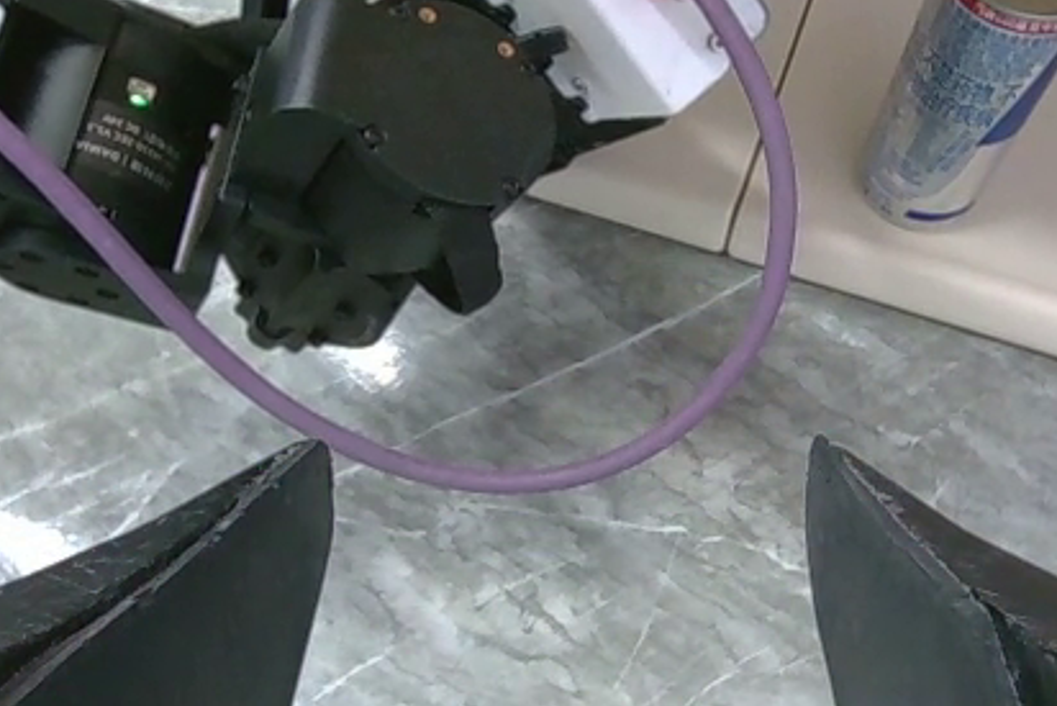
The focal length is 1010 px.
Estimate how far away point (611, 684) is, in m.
0.388
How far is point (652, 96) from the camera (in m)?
0.308
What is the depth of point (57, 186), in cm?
24.6
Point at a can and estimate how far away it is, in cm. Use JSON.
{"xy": [999, 24], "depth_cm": 31.9}
